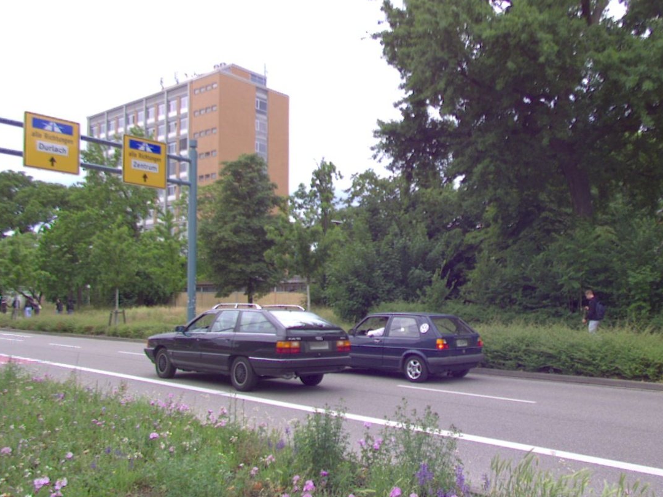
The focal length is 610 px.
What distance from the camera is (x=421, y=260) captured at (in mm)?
34995

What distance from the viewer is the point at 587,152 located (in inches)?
825

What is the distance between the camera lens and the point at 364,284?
30.0 metres

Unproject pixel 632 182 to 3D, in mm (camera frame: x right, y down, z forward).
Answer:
(11698, -2527, 22886)

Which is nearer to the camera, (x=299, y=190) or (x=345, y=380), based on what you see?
(x=345, y=380)

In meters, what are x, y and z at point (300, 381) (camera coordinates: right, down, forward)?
(-0.46, 2.00, 9.50)

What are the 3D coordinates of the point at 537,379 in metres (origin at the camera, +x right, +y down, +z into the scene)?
(4.36, 2.69, 12.46)

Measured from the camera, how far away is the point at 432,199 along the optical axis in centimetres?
3558

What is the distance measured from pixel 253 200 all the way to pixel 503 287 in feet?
70.4

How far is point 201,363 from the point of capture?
11.3 m

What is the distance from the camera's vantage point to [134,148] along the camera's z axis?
23.6m

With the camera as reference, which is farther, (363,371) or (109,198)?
(109,198)

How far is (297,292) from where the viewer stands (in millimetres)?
48065

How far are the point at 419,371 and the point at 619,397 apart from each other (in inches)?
146

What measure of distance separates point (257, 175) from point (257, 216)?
146 inches

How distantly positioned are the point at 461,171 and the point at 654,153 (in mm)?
8647

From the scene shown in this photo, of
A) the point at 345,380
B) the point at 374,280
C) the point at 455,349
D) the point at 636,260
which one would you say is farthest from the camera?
the point at 374,280

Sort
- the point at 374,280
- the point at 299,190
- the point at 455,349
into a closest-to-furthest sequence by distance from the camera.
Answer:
1. the point at 455,349
2. the point at 374,280
3. the point at 299,190

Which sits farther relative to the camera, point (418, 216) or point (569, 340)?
point (418, 216)

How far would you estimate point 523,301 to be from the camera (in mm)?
20441

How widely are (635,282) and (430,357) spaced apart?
30.3 feet

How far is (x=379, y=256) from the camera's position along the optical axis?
31.7 metres

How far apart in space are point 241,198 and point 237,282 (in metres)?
6.71
